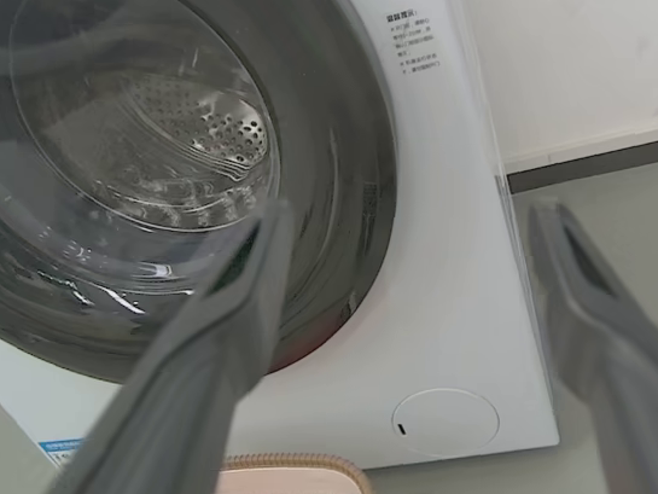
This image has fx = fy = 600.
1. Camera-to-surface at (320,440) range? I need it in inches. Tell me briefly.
I'd estimate 27.4 inches.
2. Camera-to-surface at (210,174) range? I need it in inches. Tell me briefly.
I'd estimate 22.7 inches.
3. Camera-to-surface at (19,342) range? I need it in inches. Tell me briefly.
I'd estimate 24.7 inches.
